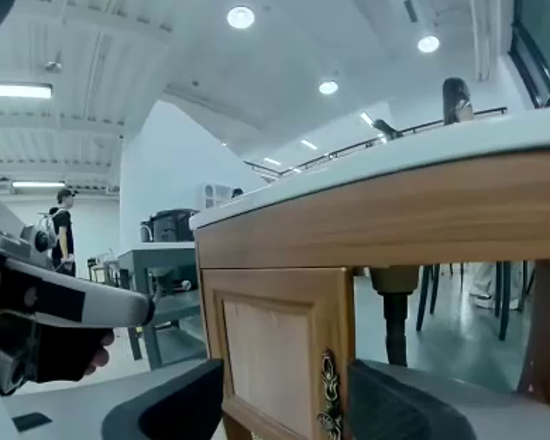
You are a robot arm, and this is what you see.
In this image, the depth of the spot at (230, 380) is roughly 12.2 inches.
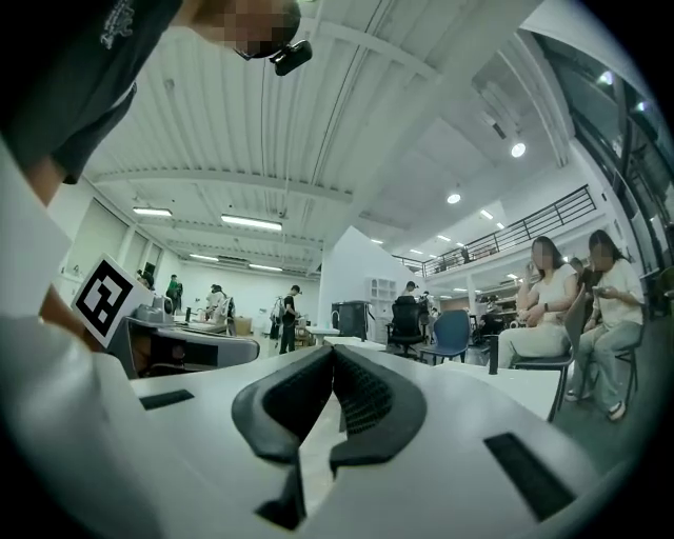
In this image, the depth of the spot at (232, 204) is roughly 103.1 inches.
